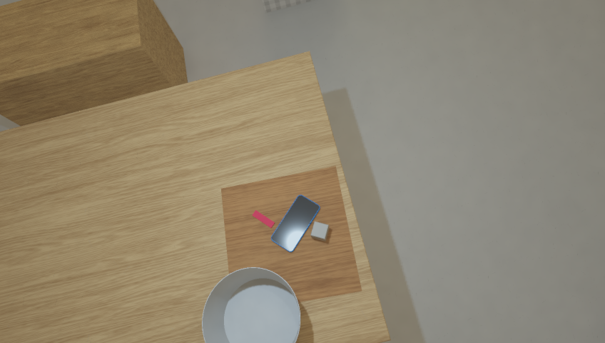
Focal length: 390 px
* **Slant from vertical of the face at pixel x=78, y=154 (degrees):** 90
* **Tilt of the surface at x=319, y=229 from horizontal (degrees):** 0
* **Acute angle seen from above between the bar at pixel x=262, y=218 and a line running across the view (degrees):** 34
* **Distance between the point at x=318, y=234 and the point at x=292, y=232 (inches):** 3.0
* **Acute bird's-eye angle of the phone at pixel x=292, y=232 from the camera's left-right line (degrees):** 57
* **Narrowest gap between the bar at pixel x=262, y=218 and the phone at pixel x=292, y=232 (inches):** 0.5
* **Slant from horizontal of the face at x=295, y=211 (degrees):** 0
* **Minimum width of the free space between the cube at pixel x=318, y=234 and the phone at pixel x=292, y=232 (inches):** 0.4
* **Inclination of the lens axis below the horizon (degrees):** 69
